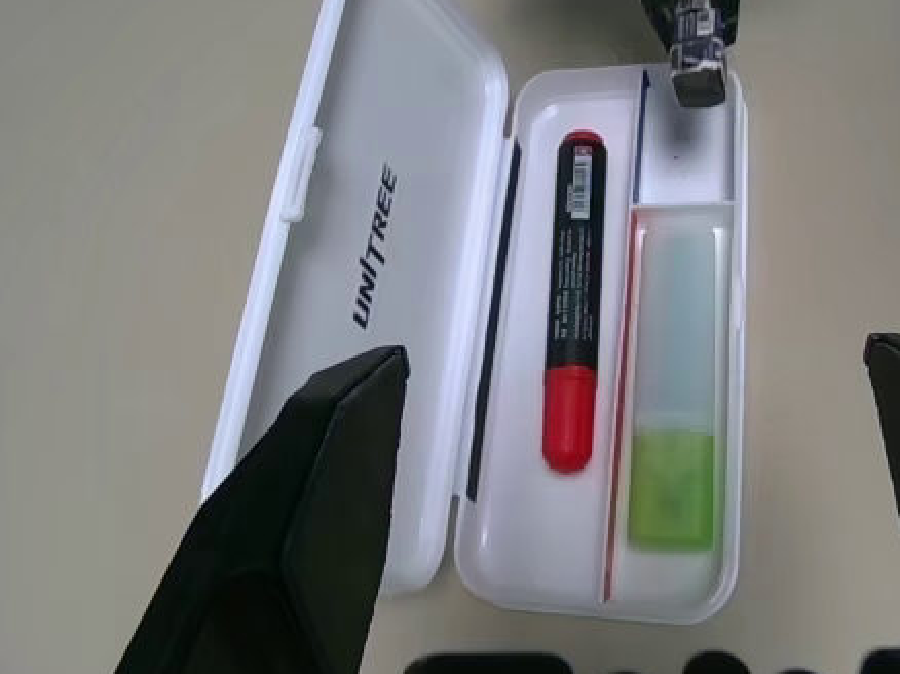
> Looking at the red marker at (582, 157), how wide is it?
roughly 1.7 centimeters
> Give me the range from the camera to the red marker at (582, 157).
roughly 29.5 centimeters
